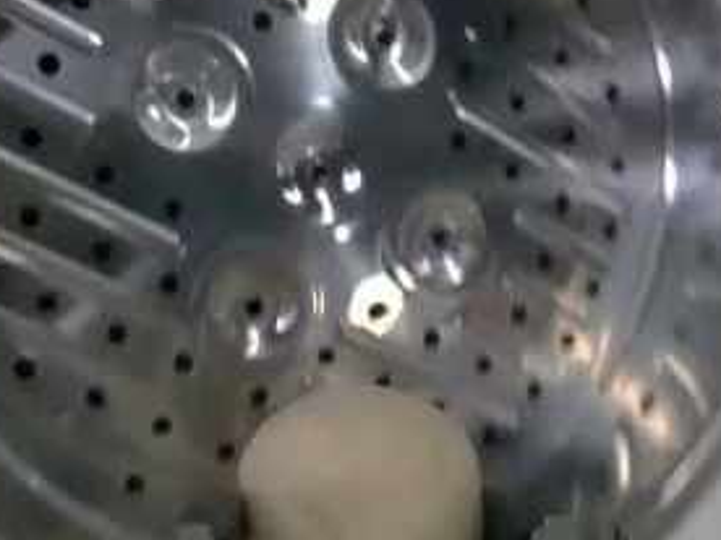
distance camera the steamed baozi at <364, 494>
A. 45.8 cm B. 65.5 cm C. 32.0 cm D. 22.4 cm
D
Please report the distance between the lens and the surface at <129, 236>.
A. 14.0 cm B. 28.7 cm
B
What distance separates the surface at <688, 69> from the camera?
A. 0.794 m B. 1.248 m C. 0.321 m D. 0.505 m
C
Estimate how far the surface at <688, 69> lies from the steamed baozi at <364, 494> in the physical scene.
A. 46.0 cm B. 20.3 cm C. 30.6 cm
B
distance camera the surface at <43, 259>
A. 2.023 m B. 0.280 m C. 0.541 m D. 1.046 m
B
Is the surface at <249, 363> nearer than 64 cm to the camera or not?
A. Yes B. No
A
